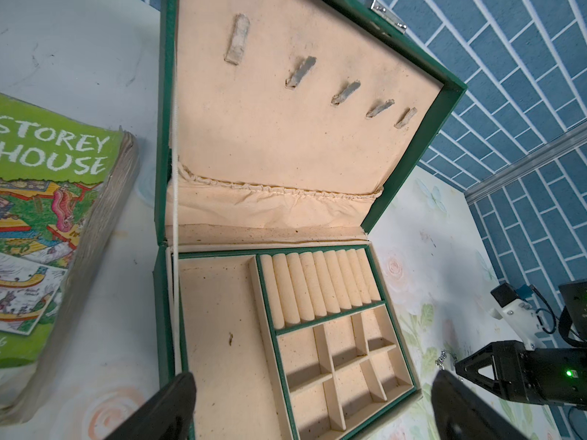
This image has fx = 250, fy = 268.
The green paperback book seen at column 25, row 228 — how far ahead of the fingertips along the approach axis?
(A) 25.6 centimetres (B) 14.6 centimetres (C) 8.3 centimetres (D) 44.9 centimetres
C
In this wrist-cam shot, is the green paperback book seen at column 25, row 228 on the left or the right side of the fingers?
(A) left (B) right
A
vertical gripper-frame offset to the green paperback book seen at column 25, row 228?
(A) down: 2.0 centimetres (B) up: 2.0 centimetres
B
